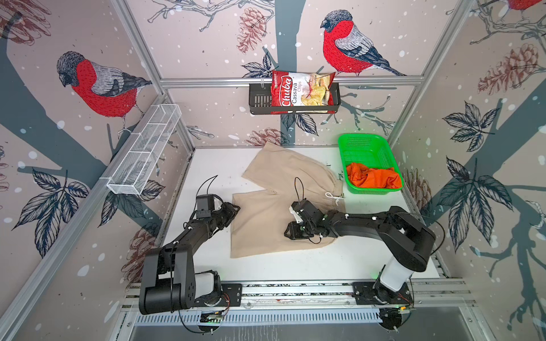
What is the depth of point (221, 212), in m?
0.797
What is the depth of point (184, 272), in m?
0.434
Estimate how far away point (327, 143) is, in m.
1.269
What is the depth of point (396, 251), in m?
0.468
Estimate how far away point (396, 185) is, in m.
0.920
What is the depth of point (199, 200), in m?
0.717
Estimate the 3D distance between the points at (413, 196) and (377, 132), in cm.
39.4
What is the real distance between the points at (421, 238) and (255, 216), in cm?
63.5
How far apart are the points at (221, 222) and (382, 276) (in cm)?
56.9
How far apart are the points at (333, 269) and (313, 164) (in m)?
0.520
